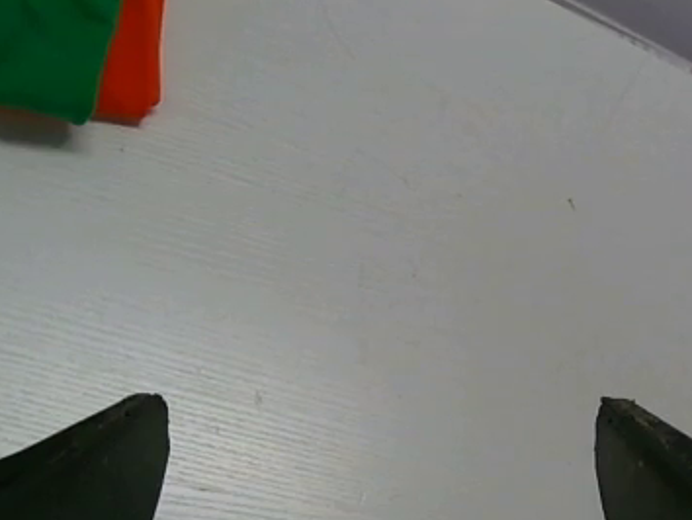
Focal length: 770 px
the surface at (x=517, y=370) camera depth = 0.448 m
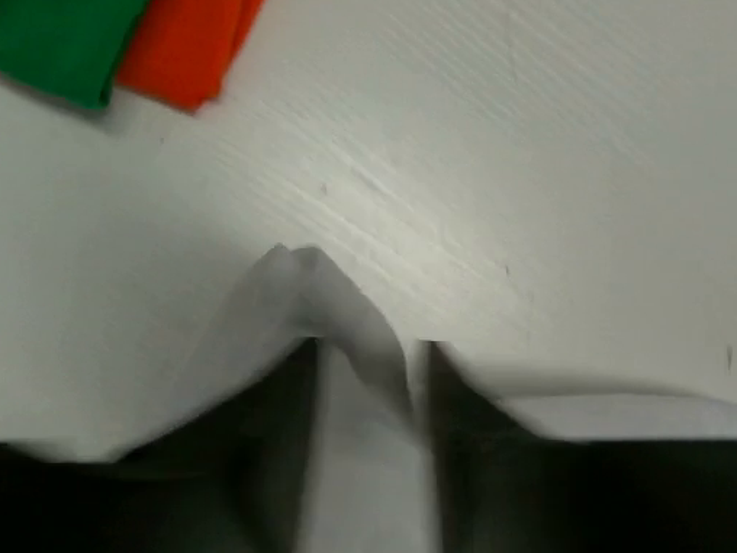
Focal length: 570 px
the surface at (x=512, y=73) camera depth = 0.260 m
